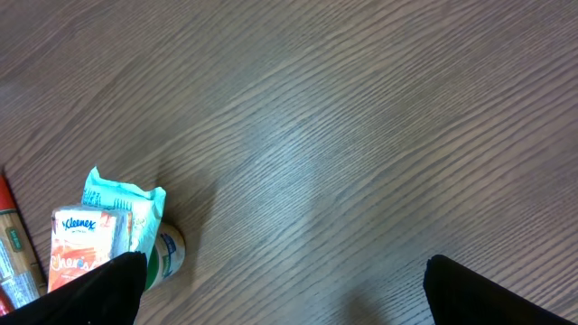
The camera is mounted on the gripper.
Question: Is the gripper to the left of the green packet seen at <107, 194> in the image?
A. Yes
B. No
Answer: B

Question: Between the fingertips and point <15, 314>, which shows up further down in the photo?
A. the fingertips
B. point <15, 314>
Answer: B

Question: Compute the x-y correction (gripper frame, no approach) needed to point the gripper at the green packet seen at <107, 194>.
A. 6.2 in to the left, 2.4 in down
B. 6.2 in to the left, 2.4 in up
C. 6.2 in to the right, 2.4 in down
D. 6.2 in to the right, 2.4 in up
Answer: A

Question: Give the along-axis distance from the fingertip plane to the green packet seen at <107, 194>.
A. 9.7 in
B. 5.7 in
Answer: B

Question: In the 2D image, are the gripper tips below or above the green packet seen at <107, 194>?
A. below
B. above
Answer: A

